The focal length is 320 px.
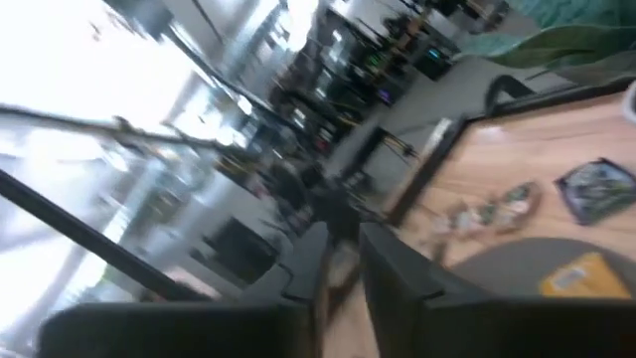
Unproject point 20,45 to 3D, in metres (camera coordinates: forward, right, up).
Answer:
(2.587, -2.382, 1.098)

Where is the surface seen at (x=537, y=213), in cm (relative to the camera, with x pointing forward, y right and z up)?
(40.2, 28.0, -4.1)

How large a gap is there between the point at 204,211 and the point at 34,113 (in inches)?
78.43

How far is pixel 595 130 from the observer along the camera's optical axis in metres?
0.400

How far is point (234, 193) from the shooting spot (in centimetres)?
429.3

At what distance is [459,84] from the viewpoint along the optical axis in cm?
398.6

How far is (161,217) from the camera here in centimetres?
409.0

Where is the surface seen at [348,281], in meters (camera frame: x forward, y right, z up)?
(0.769, 0.079, -0.241)

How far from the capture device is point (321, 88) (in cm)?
456.1

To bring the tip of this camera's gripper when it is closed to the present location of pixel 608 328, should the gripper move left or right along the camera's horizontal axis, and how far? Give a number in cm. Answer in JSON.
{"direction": "right", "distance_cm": 2.2}

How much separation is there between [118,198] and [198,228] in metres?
0.985

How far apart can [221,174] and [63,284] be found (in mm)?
2024

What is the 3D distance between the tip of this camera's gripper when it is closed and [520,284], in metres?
0.345

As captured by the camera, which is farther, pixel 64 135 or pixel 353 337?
pixel 64 135

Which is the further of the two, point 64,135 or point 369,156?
point 64,135

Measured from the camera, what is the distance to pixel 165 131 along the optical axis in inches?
157.02

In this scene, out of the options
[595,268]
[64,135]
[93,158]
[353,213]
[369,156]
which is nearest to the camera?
[595,268]

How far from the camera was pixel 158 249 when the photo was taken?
13.263ft

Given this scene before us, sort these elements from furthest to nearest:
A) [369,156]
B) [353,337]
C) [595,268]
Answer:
[369,156] > [353,337] > [595,268]

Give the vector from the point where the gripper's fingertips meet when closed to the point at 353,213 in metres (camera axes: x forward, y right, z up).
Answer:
(0.653, 0.080, -0.057)

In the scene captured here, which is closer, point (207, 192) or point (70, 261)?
point (70, 261)

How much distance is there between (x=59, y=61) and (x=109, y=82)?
0.481 metres

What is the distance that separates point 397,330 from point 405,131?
4.415 metres

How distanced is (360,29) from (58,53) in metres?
3.555

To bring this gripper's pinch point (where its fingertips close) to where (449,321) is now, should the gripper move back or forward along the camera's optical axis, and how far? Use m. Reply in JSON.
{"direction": "back", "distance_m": 0.058}

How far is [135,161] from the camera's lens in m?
3.882

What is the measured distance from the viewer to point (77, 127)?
3222 mm
